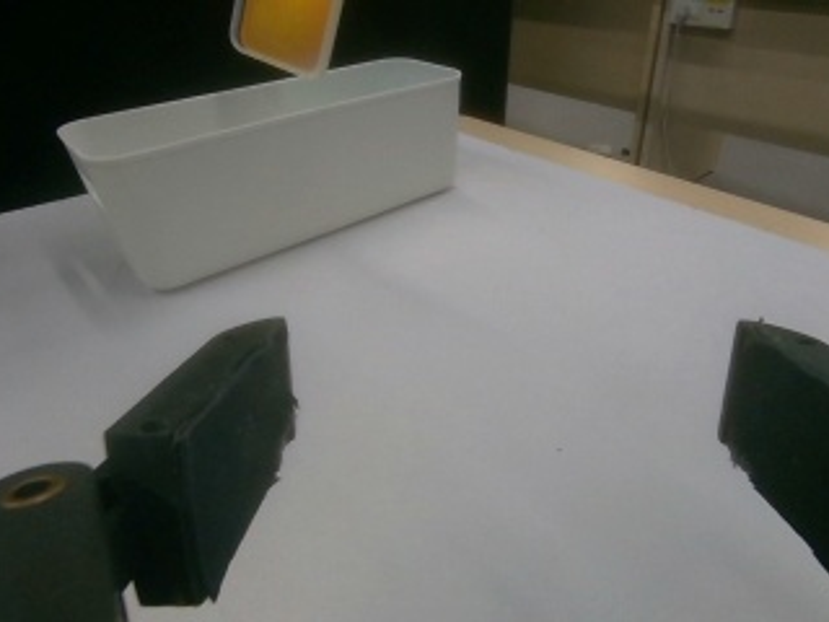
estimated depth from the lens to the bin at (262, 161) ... 36.6 cm
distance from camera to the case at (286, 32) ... 37.2 cm
